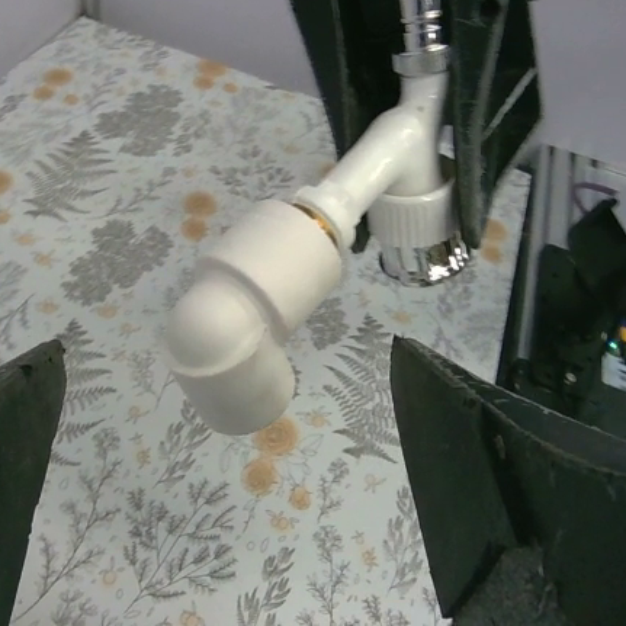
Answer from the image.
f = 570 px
the faucet seen at <272, 269> fingertip range:
1.1 in.
